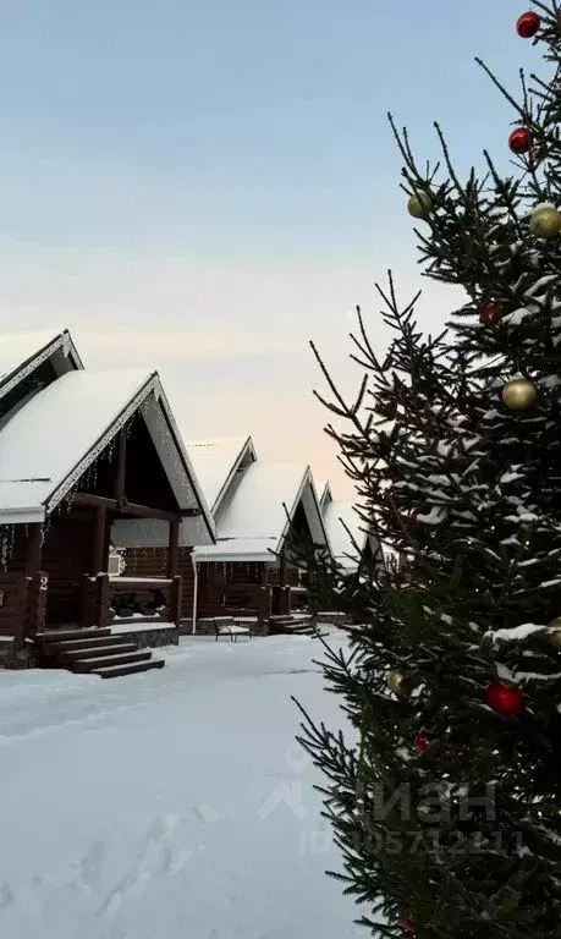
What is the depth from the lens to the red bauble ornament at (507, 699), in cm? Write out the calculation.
Edges: (487, 700), (522, 700)
True span across the line of sight ≈ 8.1 cm
Apparent span = 522 − 487 = 35 px
Focal length ≈ 670 px
Depth = focal length × true span ÷ apparent span = 670 × 8.1 ÷ 35 = 155.1 cm
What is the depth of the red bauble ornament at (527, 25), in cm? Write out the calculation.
Edges: (528, 11), (528, 39)
True span across the line of sight ≈ 9.3 cm
Apparent span = 39 − 11 = 28 px
Depth = focal length × true span ÷ apparent span = 670 × 9.3 ÷ 28 = 222.5 cm
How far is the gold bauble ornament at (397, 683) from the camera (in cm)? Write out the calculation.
Edges: (398, 670), (398, 697)
True span across the line of sight ≈ 7.7 cm
Apparent span = 697 − 670 = 27 px
Depth = focal length × true span ÷ apparent span = 670 × 7.7 ÷ 27 = 191.1 cm
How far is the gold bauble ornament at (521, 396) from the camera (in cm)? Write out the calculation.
Edges: (501, 394), (536, 394)
True span across the line of sight ≈ 9.1 cm
Apparent span = 536 − 501 = 35 px
Depth = focal length × true span ÷ apparent span = 670 × 9.1 ÷ 35 = 174.2 cm
